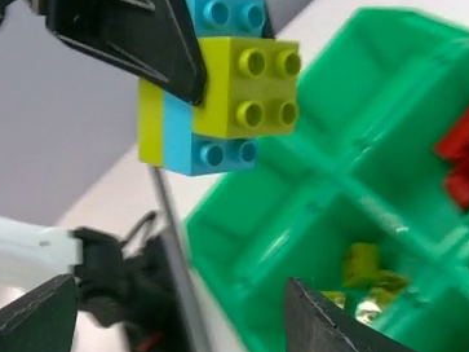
Question: Does a move to the right take the gripper toward the small yellow-green studded plastic brick at (251, 101)? Answer in JSON.
Answer: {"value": true}

Question: Would the gripper fingertips undershoot the small yellow-green studded plastic brick at (251, 101) given a forward move of 3 cm? Answer in JSON.
Answer: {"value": true}

Question: Please indicate whether the gripper jaws are to the right or left of the two-stud blue brick at (221, 14) in the image. Answer in JSON.
Answer: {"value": "left"}

